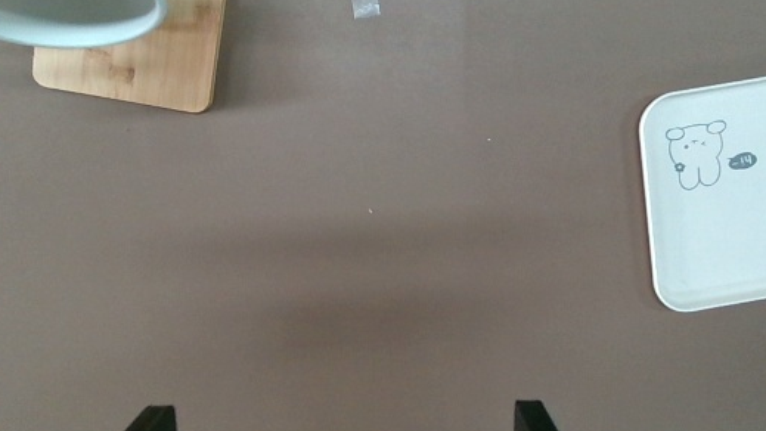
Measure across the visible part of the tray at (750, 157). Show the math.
Physical size ≈ 21.7 cm
Edges: (744, 81), (764, 297)
Size in pixels = sqrt((764 - 744)^2 + (297 - 81)^2) = 217 px
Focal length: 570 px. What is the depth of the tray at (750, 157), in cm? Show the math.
Distance = focal length * physical size / size in pixels = 570 * 21.7 / 217 = 57.0 cm
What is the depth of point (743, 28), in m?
0.536
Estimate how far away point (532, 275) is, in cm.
56.5
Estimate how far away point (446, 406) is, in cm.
58.3
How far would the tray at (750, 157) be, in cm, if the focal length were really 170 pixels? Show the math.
Distance = focal length * physical size / size in pixels = 170 * 21.7 / 217 = 17.0 cm
